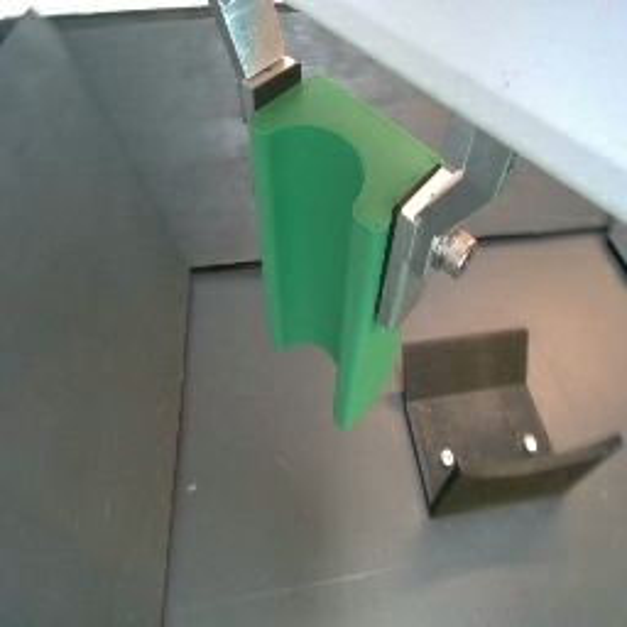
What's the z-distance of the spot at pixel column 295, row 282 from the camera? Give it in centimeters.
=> 18.9
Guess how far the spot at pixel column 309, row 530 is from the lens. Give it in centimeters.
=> 30.5
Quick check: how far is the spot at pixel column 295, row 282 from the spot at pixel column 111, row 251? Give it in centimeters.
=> 23.4
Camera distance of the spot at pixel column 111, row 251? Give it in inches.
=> 13.6
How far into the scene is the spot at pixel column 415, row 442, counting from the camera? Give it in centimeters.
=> 33.4
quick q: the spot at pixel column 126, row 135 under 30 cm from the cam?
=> no
